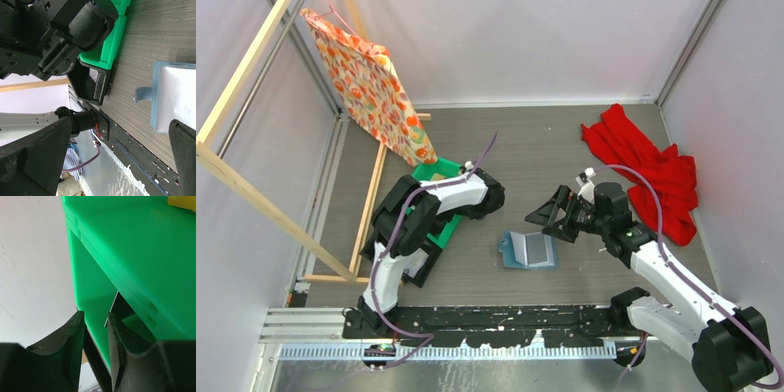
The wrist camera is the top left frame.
Q1. Is the target, the black bin at (90, 87), left or right of where the fingers are?
A1. Left

Q2. Robot self-check: advance 10 centimeters in gripper direction; still short of the black bin at (90, 87)? True or false?
A2. True

